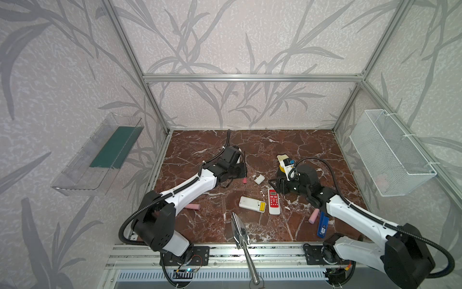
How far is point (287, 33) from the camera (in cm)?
82.9
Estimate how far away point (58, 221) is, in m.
0.555
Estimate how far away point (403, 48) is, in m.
0.760
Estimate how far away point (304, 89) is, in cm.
106.5
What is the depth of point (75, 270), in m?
0.610
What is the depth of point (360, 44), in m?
0.862
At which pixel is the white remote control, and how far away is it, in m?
(259, 180), 1.002 m
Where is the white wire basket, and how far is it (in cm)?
(394, 161), 65.3 cm
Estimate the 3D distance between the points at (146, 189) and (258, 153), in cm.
68.6
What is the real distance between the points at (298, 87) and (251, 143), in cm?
44.4
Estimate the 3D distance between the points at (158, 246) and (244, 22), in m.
0.902
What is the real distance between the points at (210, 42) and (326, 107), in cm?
80.8
